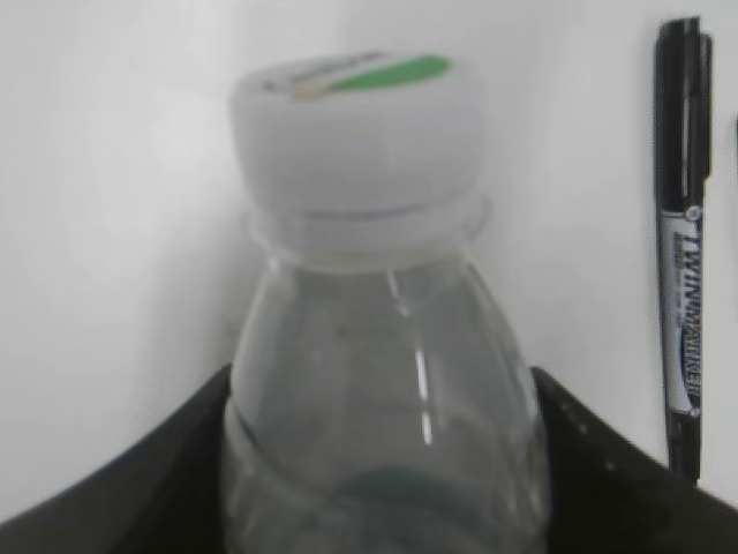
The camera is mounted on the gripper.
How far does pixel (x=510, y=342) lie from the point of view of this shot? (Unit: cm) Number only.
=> 17.0
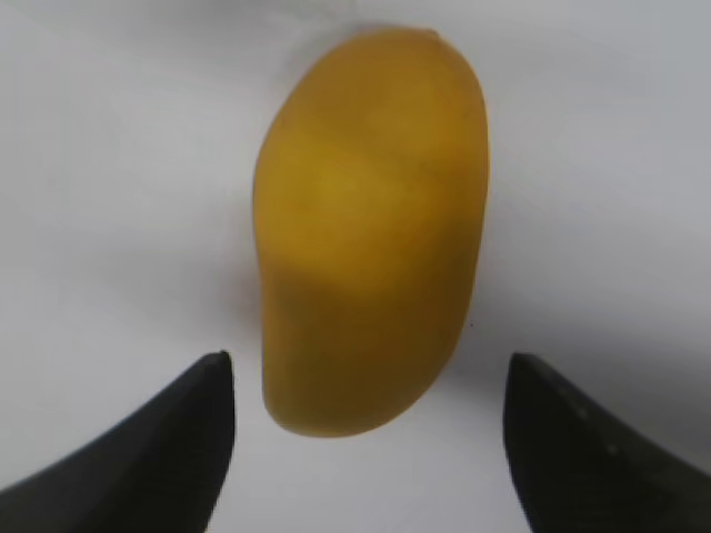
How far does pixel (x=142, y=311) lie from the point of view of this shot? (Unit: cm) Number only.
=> 18.6
